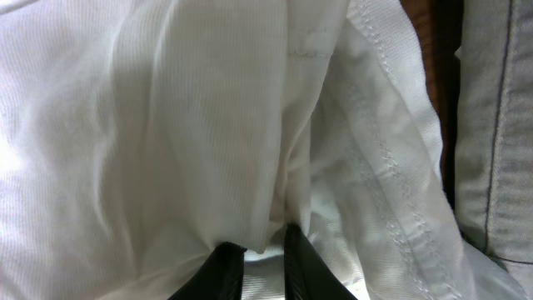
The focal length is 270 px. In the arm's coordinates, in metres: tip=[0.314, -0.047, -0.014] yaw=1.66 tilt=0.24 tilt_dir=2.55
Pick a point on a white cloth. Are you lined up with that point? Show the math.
White cloth: at (176, 149)
Where the gripper would land: (263, 247)
Offset right in the picture: about -0.026 m
Offset up in the picture: about 0.037 m
Picture right, in the arm's axes = (cos(yaw), sin(yaw)) = (cos(1.66), sin(1.66)) = (-0.089, 0.996)
Picture up, in the arm's axes = (-sin(yaw), cos(yaw)) = (-0.996, -0.089)
Move = offset right * picture right + offset up * picture up = -0.026 * (-0.089, 0.996) + 0.037 * (-0.996, -0.089) = (-0.035, -0.029) m
New position = tip + move = (0.314, -0.047) + (-0.035, -0.029) = (0.279, -0.076) m
Distance to move = sqrt((-0.035)^2 + (-0.029)^2) = 0.045 m
Lined up (within 0.02 m)? 0.045 >= 0.02, so no
